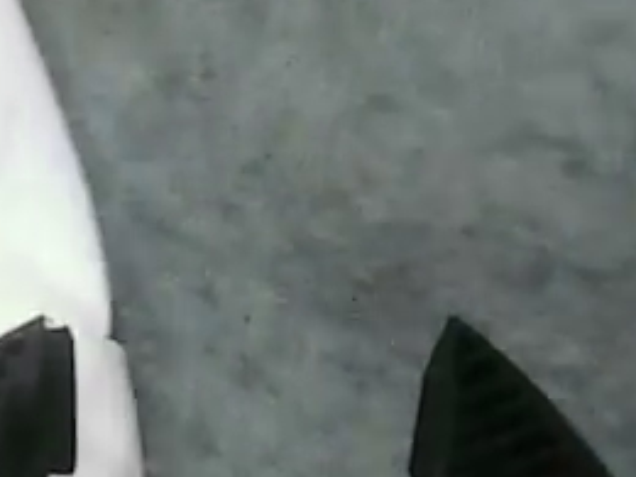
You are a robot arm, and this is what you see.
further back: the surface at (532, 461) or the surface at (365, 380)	surface at (365, 380)
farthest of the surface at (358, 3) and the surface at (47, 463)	surface at (358, 3)
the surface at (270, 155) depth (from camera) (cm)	18
